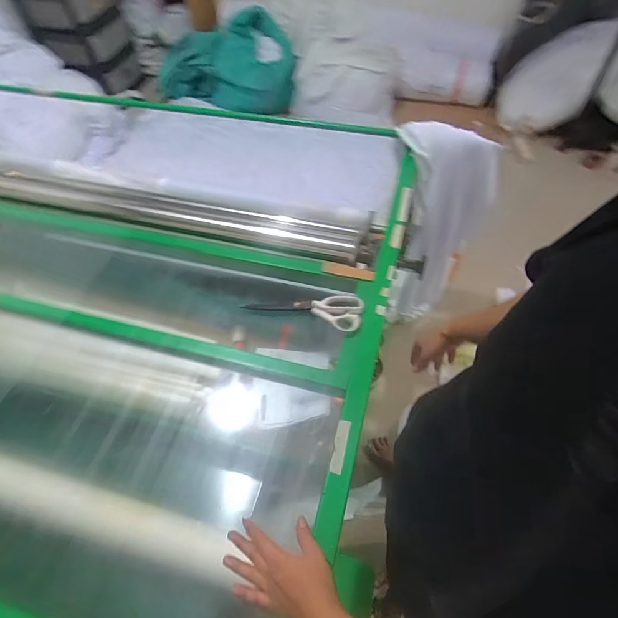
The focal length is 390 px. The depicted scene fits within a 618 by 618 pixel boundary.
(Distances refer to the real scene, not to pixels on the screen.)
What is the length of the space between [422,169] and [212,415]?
863 millimetres

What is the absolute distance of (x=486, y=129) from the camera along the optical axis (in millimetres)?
2440

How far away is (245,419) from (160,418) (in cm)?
24.0

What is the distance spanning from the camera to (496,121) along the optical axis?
7.858 ft

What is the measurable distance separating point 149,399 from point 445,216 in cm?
100.4

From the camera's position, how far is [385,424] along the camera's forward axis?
4.749ft

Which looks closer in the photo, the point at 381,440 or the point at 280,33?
the point at 381,440

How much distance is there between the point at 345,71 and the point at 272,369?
209.3 cm

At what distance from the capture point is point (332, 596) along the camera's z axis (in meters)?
0.482

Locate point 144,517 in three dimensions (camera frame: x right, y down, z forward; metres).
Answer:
(-0.375, 0.474, 0.896)

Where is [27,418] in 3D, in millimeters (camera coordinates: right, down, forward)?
(-1066, 413, 1489)

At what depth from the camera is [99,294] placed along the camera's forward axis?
116.1cm

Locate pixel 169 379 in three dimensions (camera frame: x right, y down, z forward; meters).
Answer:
(-0.378, 0.190, 1.070)

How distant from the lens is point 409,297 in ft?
5.621

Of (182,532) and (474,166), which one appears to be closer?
(182,532)

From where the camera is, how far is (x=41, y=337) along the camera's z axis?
1.098 m

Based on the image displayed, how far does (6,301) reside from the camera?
0.855m

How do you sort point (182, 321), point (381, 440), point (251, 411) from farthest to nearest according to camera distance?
point (381, 440), point (182, 321), point (251, 411)

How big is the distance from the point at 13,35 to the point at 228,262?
2.134m

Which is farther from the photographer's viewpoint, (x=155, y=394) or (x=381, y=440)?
(x=381, y=440)

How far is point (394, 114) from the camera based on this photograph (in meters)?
2.564

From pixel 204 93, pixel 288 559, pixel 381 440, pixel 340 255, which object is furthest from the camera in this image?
pixel 204 93

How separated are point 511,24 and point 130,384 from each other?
2692 mm
